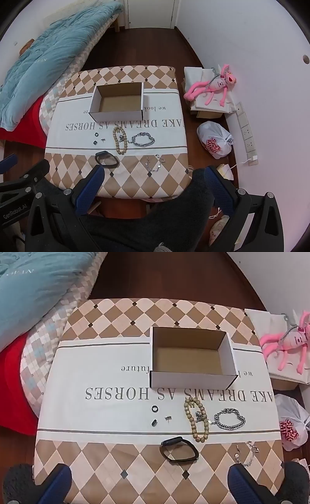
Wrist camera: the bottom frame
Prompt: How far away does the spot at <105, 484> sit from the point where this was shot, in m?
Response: 0.316 m

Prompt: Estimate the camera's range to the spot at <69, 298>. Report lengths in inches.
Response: 22.7 in

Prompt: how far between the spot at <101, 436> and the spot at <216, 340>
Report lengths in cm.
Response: 34.8 cm

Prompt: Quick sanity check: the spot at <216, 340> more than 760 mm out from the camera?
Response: No

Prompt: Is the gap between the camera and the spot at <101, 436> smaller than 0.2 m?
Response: No

